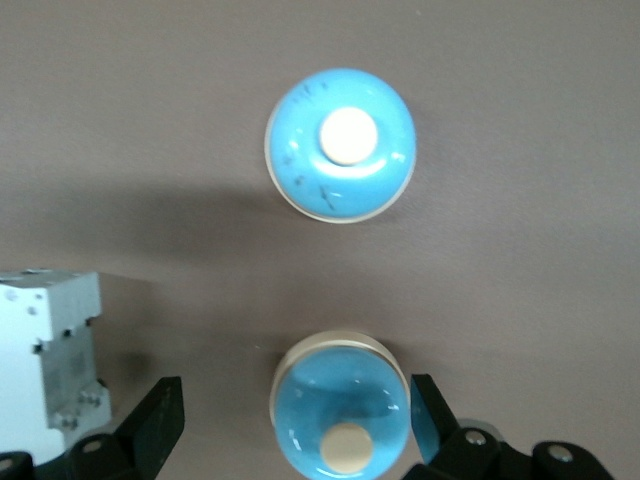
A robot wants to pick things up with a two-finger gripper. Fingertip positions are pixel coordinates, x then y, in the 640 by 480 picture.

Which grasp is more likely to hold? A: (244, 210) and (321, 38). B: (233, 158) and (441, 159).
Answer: B

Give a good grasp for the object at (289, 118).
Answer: [[253, 106], [423, 196]]

